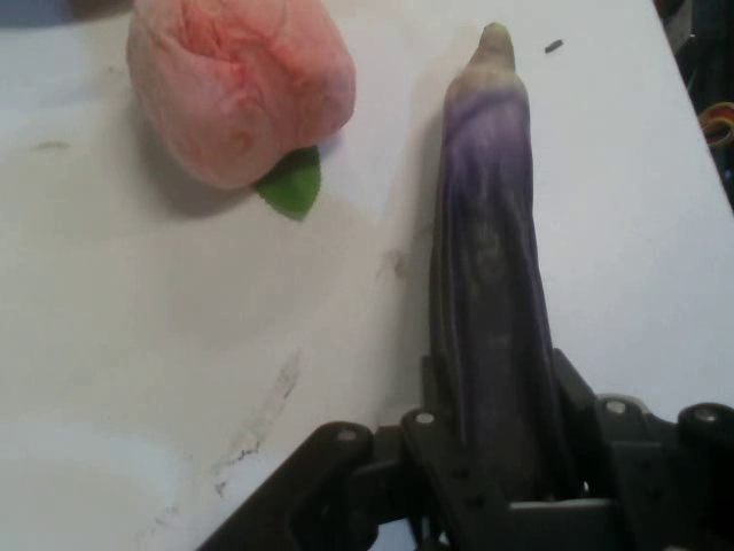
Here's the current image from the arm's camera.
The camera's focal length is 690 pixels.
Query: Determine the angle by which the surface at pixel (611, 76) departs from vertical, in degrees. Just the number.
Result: 90
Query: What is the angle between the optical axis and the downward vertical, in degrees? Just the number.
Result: 14
